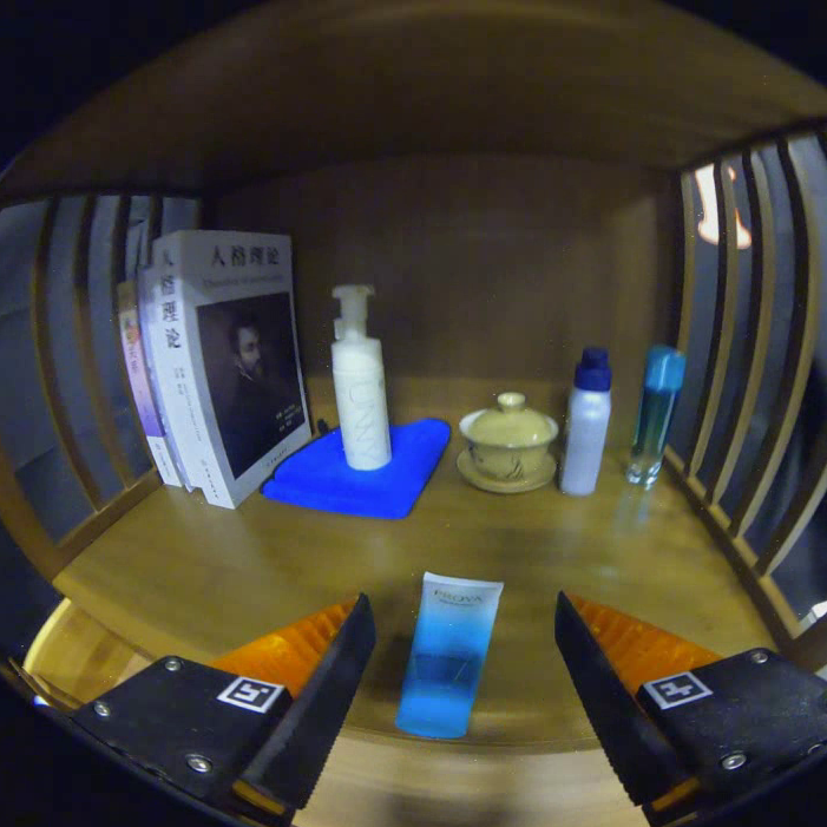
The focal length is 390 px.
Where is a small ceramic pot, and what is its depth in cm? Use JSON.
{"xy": [510, 432], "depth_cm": 29.2}
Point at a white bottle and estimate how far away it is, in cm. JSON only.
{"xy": [594, 373], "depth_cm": 26.7}
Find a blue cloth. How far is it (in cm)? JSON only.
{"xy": [315, 481], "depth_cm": 29.7}
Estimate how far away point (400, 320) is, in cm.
36.9
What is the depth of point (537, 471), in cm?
31.1
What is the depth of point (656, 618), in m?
0.182
